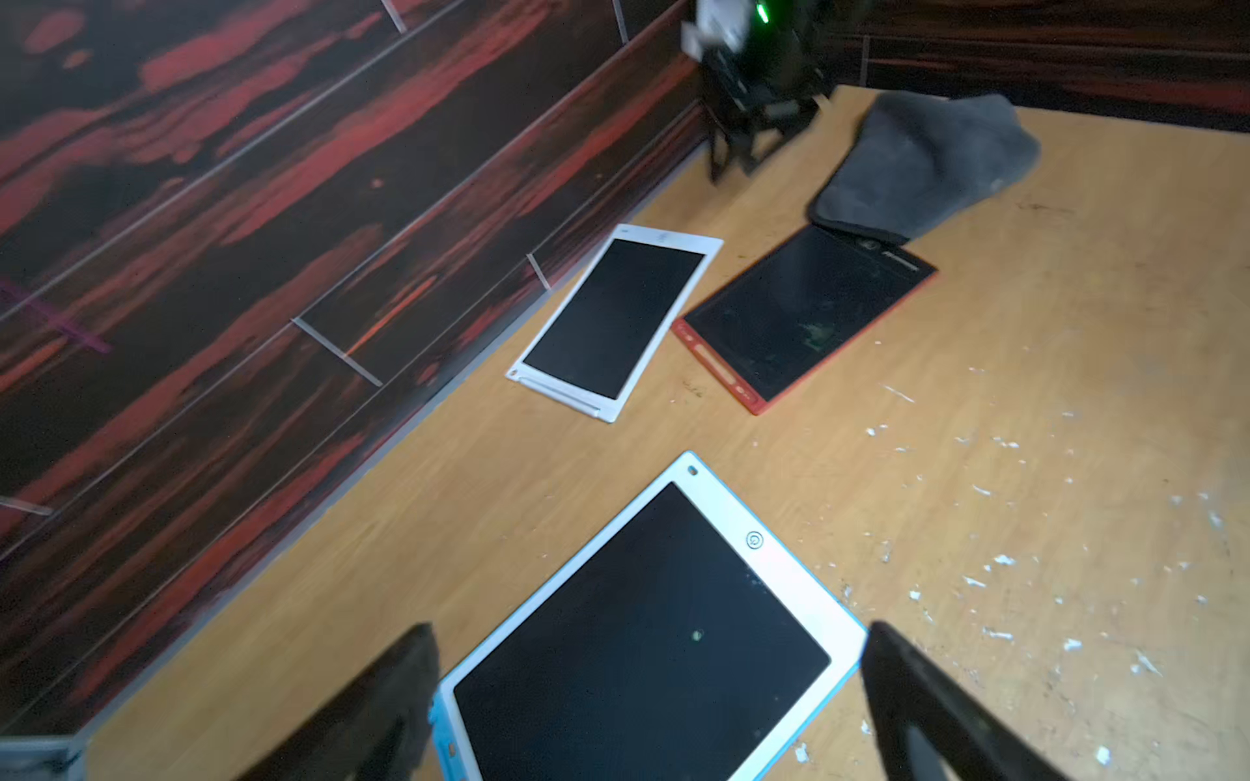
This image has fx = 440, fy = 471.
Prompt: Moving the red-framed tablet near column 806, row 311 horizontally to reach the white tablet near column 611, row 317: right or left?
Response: left

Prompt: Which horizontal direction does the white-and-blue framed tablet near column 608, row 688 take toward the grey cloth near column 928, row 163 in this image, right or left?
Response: right

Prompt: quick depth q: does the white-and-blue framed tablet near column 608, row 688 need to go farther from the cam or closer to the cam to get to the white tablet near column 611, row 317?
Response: farther

